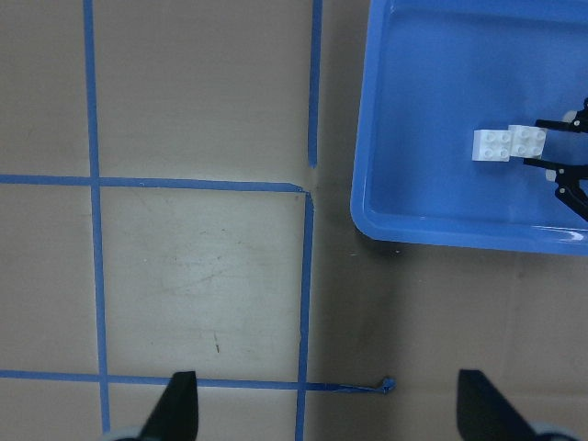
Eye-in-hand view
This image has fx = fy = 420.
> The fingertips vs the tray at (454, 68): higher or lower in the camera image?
Lower
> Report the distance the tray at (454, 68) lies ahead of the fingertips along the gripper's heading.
30.8 centimetres
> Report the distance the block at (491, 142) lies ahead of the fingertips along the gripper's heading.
29.2 centimetres
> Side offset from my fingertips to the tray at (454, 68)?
Right 15.4 centimetres
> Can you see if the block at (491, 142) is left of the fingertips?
No
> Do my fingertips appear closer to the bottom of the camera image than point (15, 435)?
No
